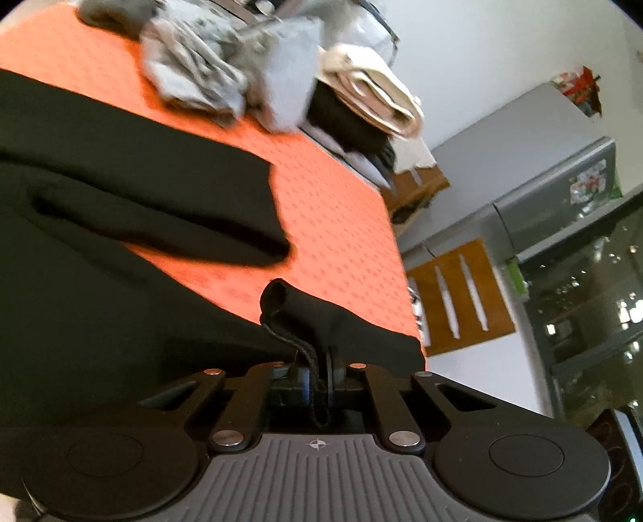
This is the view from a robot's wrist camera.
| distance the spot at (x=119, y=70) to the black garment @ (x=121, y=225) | 25.5 cm |
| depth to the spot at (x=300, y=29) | 31.3 cm |
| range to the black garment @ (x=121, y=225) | 17.0 cm |
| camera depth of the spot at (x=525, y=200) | 108.7 cm |
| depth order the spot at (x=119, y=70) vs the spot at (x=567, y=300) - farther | The spot at (x=567, y=300) |
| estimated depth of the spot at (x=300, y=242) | 36.5 cm |
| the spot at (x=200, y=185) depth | 24.5 cm |
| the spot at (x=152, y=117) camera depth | 26.0 cm |
